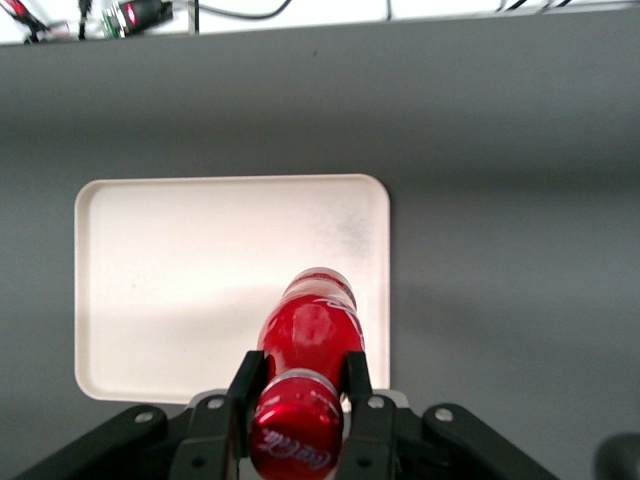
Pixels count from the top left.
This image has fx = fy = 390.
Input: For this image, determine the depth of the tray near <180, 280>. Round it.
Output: approximately 45 cm
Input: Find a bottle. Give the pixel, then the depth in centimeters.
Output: <310, 335>, 15 cm
